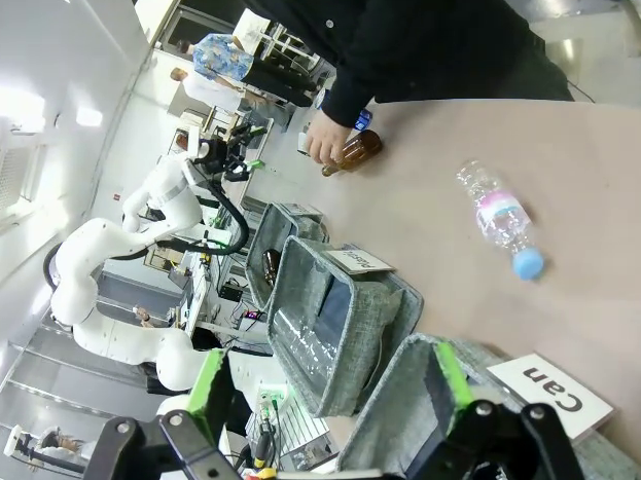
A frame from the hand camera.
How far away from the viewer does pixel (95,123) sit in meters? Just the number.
4.11
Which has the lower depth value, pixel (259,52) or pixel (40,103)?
pixel (40,103)
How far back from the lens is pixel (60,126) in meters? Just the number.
3.19
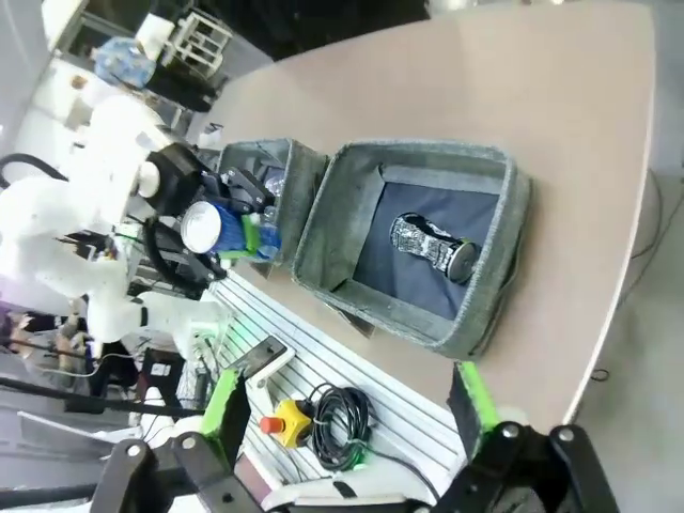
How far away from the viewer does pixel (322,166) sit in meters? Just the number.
0.67
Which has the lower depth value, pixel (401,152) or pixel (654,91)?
pixel (654,91)
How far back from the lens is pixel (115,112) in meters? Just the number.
0.44
